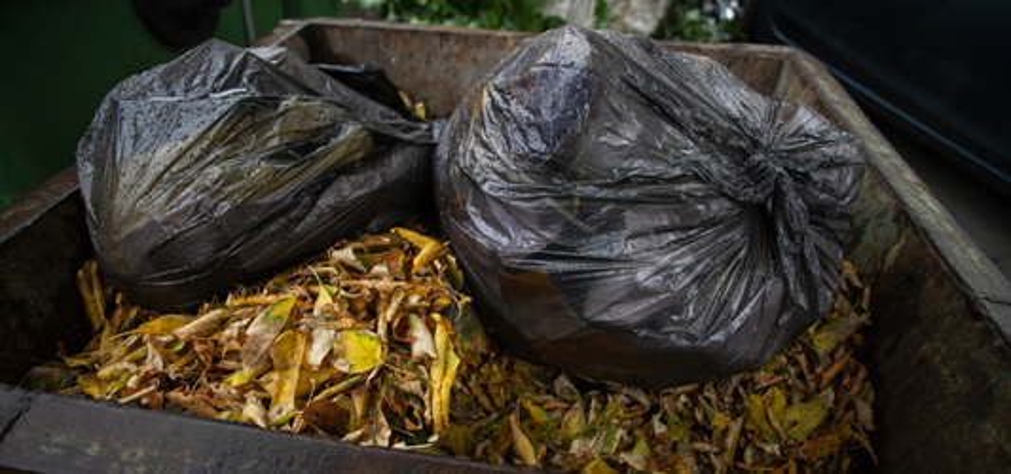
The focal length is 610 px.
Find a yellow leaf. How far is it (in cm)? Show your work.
Location: (442, 380)
Endpoints: (439, 433), (444, 328)
Size in the image = √((444 - 439)² + (433 - 328)²) = 105 px
True size ≈ 13.4 cm
Depth = focal length · true size / size in the image = 610 · 13.4 / 105 = 77.8 cm
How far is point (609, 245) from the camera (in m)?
0.736
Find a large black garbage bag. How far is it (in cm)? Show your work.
Location: (643, 209)
Endpoints: (439, 156), (841, 262)
Size in the image = √((841 - 439)² + (262 - 156)²) = 416 px
True size ≈ 51.8 cm
Depth = focal length · true size / size in the image = 610 · 51.8 / 416 = 76.0 cm
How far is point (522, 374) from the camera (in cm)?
91.1
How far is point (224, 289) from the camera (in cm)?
85.7
